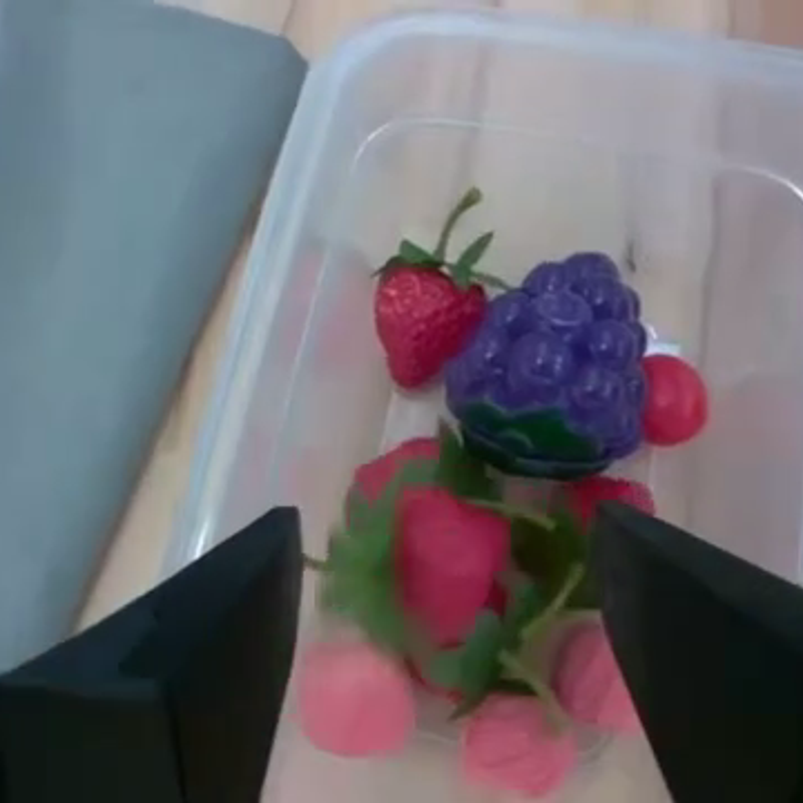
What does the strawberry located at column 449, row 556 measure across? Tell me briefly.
About 2.2 centimetres.

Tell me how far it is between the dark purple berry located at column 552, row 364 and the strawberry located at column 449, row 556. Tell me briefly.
Best guess: 4.8 centimetres.

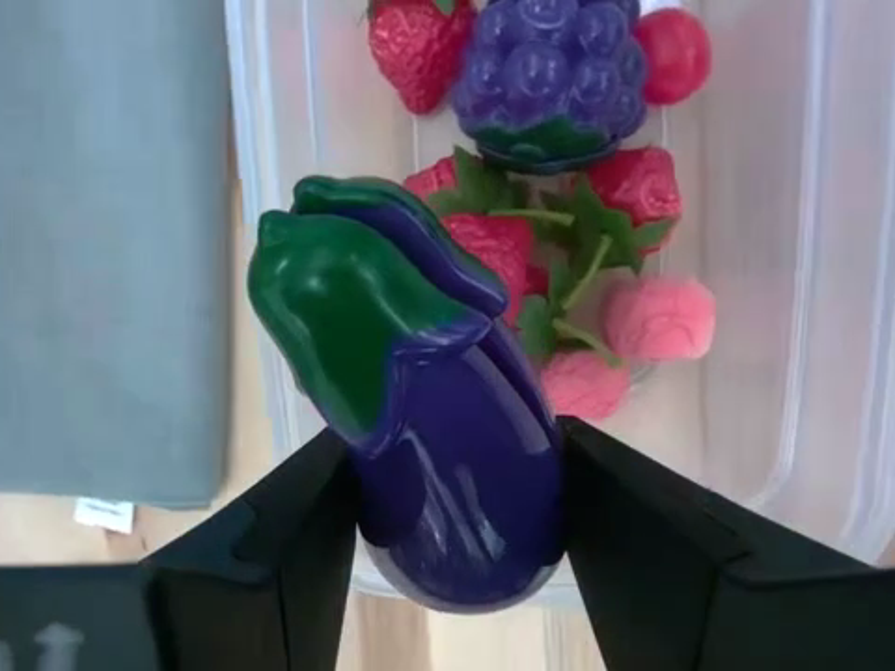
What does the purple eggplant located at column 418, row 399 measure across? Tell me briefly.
About 2.8 centimetres.

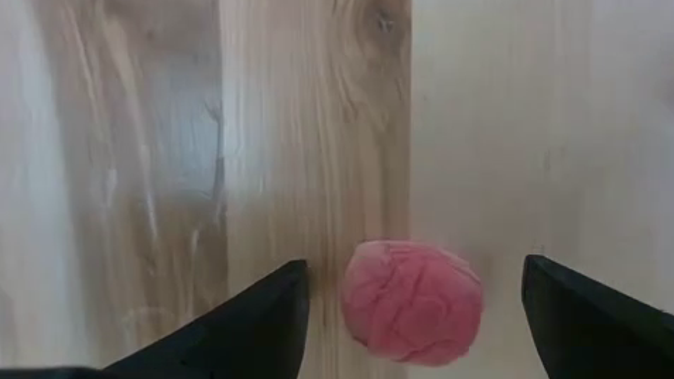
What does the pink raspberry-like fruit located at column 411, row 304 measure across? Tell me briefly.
About 3.0 centimetres.

